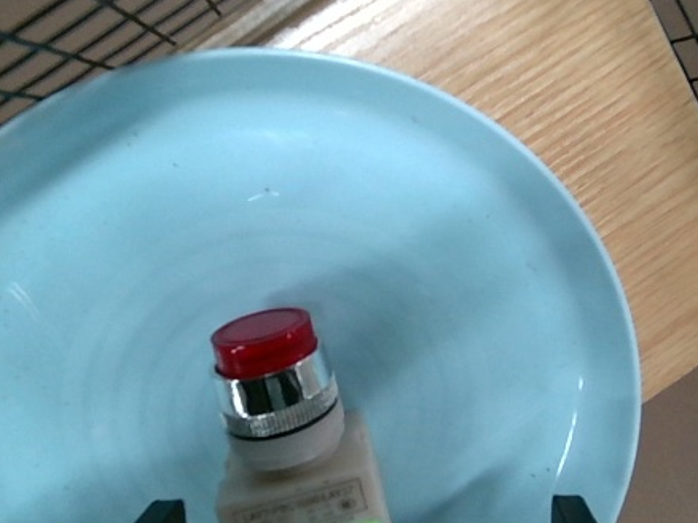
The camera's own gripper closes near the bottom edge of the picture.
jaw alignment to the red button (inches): 0.9 left and 2.0 up
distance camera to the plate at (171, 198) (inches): 5.8
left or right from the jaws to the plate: left
